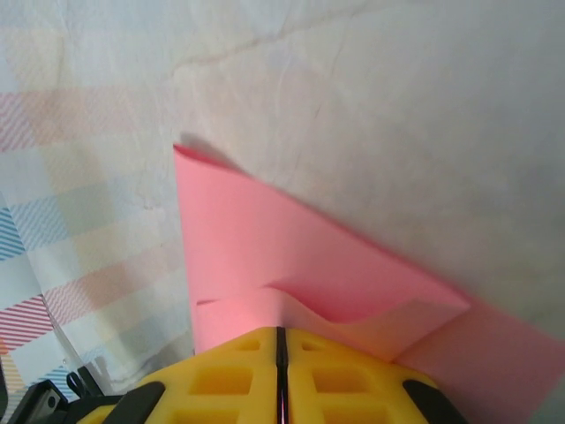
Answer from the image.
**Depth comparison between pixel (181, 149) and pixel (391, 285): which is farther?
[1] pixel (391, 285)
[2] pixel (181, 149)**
[2]

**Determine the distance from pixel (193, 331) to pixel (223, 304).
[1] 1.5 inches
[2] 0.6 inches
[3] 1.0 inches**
[1]

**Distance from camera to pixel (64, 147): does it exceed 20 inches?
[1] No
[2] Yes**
[1]

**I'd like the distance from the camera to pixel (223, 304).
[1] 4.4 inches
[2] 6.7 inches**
[1]

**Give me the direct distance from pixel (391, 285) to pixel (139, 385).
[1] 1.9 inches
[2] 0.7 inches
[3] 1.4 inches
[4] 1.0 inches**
[1]

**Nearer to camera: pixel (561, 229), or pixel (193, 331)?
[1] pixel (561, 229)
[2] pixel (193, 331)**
[1]

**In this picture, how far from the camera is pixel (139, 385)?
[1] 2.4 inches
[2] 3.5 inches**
[1]

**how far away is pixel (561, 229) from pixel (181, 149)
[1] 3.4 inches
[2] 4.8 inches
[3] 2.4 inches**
[1]

